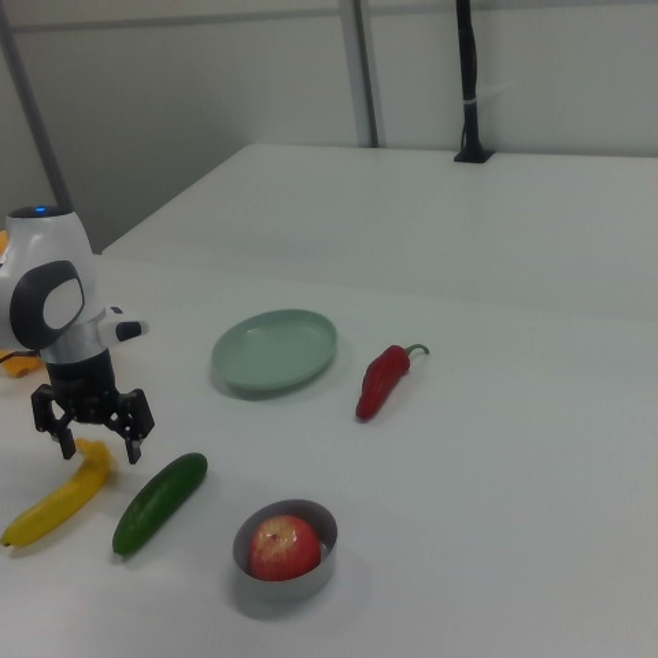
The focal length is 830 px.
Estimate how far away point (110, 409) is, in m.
1.043
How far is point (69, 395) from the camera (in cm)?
101.0
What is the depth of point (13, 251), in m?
0.883
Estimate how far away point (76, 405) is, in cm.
104.7
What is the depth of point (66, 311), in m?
0.900
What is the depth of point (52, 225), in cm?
90.9
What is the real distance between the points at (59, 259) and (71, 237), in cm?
3.3
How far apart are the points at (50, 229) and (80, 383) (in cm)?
19.8
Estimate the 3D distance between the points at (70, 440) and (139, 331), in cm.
19.7
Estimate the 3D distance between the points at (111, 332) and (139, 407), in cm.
11.0
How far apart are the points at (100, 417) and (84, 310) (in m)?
0.153
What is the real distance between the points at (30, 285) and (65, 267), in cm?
5.8
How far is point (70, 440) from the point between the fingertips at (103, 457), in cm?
4.9
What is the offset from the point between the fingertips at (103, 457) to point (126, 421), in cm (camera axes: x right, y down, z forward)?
3.9, -5.0, -2.8
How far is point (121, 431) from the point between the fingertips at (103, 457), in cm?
7.0
